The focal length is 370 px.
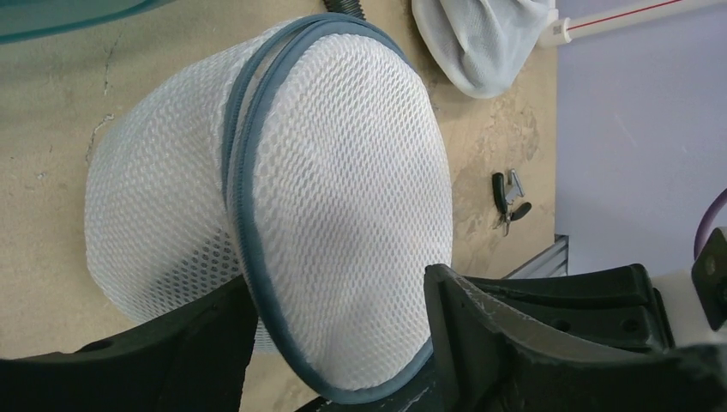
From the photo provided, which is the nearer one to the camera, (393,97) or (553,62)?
(393,97)

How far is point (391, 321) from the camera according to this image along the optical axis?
0.580 ft

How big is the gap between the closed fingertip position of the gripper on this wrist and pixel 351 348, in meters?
0.034

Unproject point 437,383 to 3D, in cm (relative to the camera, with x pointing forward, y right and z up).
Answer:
(43.1, 8.1, -20.4)

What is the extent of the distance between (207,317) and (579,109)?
0.698 m

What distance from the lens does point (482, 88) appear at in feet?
1.153

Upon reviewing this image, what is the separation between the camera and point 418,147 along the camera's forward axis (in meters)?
0.184

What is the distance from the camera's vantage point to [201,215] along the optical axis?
0.120 meters

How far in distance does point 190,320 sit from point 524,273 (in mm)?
580

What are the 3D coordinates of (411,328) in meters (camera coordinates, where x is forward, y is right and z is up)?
(0.185, 0.021, -0.060)

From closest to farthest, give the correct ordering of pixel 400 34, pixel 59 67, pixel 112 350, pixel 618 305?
pixel 112 350 < pixel 59 67 < pixel 618 305 < pixel 400 34

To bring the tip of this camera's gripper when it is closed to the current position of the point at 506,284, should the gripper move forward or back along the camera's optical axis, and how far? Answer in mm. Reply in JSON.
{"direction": "forward", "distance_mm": 85}

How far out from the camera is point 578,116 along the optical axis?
632 mm

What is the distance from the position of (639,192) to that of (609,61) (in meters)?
0.217

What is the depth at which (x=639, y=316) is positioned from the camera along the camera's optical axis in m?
0.192

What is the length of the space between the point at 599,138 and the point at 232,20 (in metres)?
0.608

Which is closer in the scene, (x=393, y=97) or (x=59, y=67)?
(x=393, y=97)

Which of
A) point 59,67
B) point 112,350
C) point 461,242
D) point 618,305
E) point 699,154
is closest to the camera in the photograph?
point 112,350

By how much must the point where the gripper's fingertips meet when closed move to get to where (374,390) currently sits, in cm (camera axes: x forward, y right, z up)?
(1.1, 1.0, -5.4)

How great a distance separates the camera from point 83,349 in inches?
2.94

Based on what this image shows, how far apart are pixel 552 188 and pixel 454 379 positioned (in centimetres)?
60.4

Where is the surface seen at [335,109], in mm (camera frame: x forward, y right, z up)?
(133, -12, 36)

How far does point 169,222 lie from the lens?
12.5cm

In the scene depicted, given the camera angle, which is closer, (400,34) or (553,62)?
(400,34)

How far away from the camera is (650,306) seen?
0.655 ft

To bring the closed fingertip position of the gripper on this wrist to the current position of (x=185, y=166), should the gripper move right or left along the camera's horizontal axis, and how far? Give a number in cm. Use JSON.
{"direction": "left", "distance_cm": 5.2}

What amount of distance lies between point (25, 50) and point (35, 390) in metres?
0.204
